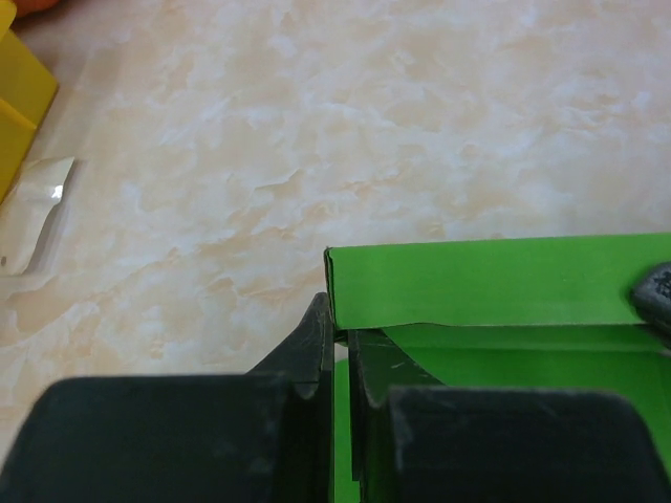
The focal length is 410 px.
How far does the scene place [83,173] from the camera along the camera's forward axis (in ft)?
0.82

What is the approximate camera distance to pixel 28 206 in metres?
0.24

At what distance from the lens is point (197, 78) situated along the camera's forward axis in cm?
26.7

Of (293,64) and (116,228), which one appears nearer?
(116,228)

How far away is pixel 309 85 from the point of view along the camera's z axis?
0.818 ft

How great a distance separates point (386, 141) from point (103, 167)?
17.4 cm

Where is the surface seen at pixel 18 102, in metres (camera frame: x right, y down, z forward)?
(-0.200, -0.093, 0.251)

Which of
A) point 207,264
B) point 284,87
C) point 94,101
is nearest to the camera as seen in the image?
point 207,264

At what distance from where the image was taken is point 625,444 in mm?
30

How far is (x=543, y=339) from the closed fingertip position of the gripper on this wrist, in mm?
75

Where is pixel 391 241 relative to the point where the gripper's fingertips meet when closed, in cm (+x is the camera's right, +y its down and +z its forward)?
(2.4, -2.4, 5.2)

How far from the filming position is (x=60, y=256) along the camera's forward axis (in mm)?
230

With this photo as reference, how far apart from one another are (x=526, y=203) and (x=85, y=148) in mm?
265

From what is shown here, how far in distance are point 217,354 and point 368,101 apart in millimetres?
161

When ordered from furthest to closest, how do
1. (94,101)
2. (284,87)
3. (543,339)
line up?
(94,101) > (284,87) > (543,339)

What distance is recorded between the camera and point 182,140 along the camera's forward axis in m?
0.25

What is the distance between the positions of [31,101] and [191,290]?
17.9 cm

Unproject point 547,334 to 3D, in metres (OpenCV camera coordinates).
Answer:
(0.074, 0.030, 0.146)

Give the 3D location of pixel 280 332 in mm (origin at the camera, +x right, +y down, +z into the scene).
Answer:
(-28, 38, 193)

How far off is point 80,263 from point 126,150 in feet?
0.25

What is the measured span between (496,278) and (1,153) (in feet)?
0.95

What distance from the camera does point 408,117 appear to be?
0.749 ft

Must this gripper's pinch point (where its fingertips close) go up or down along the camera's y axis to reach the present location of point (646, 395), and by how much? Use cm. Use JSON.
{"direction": "down", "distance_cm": 3.6}

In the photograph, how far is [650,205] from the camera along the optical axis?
18.8 cm

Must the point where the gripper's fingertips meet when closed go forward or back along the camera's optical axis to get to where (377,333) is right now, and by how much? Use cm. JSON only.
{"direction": "back", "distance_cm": 4.5}

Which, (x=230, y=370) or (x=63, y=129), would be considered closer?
(x=230, y=370)

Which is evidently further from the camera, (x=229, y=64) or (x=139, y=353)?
(x=229, y=64)
